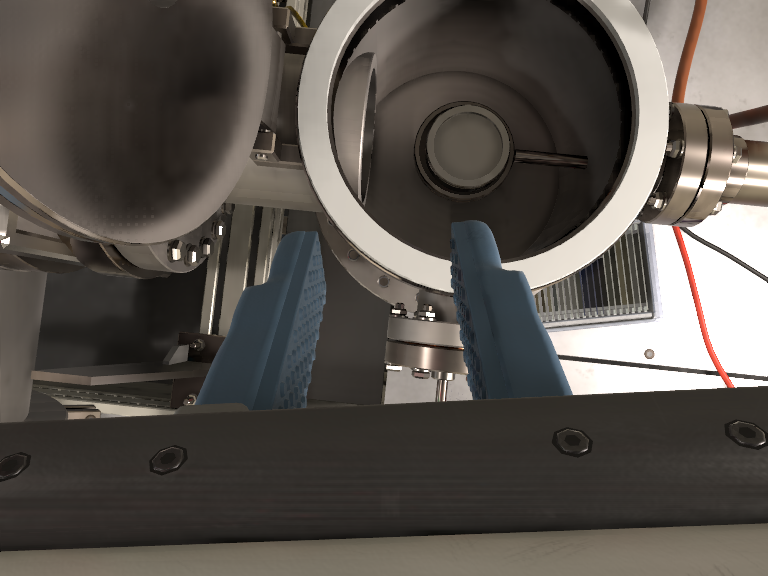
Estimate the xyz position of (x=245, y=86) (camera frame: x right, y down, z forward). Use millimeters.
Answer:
(-58, -85, 239)

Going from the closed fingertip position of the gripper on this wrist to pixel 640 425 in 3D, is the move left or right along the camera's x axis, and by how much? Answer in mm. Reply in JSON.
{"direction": "right", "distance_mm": 31}

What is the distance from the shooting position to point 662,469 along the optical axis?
6.5cm

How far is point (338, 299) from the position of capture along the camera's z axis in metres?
0.647

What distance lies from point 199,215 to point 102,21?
0.074 metres

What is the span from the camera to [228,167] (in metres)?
0.231

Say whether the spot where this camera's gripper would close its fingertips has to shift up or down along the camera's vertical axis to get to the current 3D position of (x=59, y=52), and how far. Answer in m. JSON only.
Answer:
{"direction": "up", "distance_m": 0.049}

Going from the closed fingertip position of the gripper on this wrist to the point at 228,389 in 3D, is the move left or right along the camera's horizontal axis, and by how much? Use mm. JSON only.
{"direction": "left", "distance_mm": 29}

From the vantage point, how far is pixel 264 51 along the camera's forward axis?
0.254m

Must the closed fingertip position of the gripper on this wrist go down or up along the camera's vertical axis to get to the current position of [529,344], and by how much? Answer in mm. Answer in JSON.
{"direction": "down", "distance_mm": 19}

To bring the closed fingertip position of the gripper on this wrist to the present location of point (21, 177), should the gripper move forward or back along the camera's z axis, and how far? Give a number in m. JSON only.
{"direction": "back", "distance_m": 0.031}

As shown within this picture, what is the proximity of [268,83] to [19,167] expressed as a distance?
0.151m

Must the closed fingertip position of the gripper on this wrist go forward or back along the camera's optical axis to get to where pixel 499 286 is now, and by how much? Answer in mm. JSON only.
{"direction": "back", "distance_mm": 39}

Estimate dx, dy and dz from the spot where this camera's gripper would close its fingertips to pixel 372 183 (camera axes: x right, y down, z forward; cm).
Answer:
(-0.9, -6.5, 23.8)

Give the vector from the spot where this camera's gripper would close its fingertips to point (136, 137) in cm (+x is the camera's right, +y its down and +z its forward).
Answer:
(-7.6, -3.7, 0.9)

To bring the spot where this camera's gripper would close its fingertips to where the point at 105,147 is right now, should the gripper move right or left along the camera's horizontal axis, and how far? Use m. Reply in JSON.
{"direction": "left", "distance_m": 0.079}

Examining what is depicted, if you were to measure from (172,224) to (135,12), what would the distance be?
6.6cm

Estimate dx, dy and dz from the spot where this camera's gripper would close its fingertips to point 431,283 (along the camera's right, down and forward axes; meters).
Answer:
(0.022, 0.007, 0.109)

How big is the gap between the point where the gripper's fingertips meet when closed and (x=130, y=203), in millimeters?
80

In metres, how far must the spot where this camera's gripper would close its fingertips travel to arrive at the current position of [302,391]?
0.055
